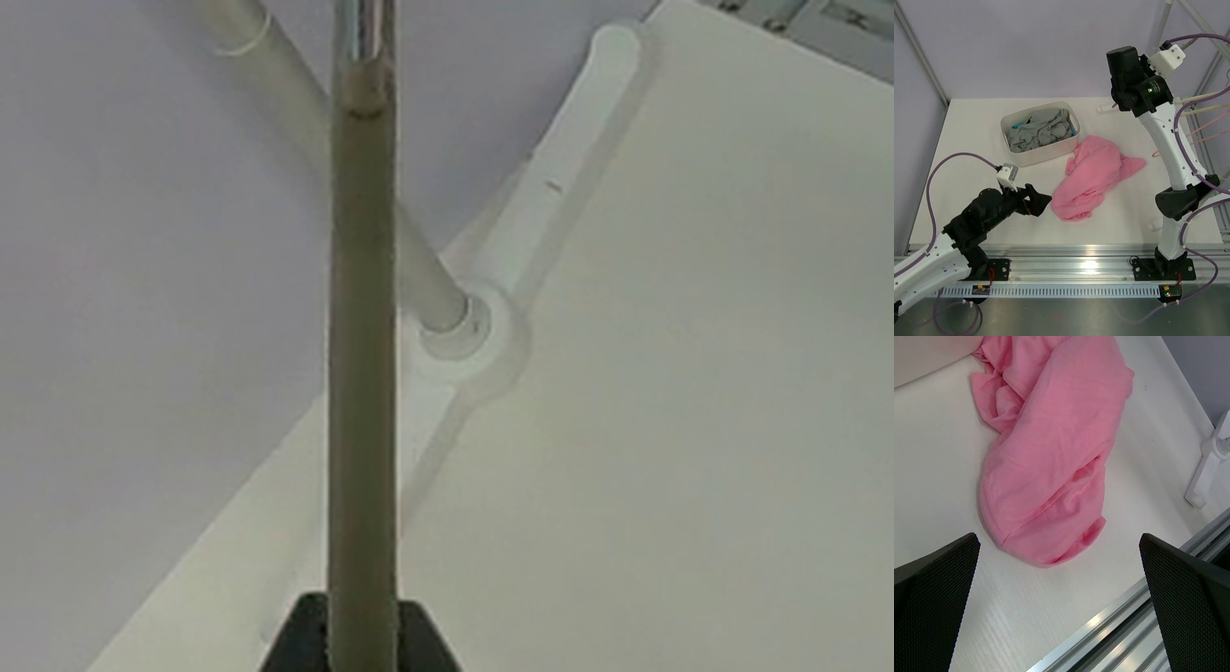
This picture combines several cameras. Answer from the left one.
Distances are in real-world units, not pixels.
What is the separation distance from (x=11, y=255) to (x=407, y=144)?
0.207 meters

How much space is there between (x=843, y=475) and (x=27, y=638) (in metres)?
0.387

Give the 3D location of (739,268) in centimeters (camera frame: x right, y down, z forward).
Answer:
(13.7, -3.1, 61.2)

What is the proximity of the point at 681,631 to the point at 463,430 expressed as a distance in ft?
0.490

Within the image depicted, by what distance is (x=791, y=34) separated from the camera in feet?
2.240

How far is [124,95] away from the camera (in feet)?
1.631

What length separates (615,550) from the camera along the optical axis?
22.37 inches

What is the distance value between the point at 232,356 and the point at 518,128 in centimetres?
19.3

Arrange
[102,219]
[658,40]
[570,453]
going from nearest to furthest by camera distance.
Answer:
[102,219] → [570,453] → [658,40]

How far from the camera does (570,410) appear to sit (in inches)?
24.03

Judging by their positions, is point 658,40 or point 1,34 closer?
point 1,34

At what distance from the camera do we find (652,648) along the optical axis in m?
0.541

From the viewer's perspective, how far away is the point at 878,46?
660 millimetres

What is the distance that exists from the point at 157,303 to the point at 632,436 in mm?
224

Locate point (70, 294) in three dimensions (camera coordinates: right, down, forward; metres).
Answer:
(-0.156, -0.017, 0.523)

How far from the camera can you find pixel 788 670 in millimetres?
516

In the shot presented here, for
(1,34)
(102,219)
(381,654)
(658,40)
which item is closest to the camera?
(381,654)

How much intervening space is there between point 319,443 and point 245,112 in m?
0.187

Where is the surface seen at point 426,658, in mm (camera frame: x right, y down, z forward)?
(-2, 32, 125)

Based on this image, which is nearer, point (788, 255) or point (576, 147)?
point (788, 255)

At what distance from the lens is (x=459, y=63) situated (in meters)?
0.621

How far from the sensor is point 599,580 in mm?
564

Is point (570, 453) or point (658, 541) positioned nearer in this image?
point (658, 541)
